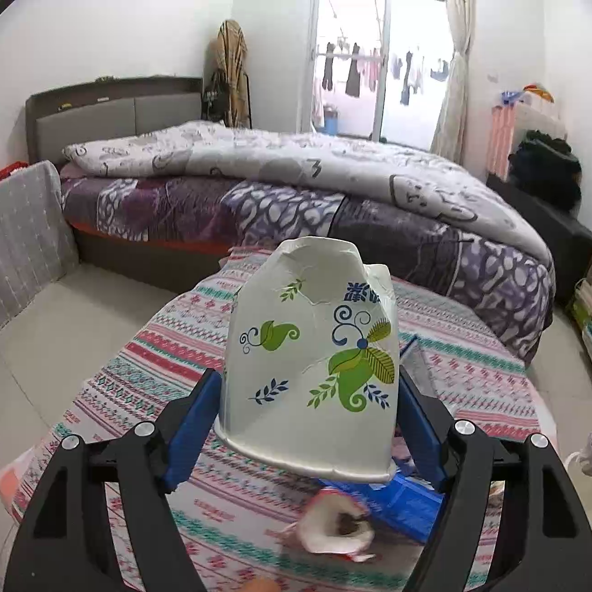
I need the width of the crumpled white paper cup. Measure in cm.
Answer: 7
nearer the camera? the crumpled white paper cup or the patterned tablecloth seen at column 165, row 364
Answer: crumpled white paper cup
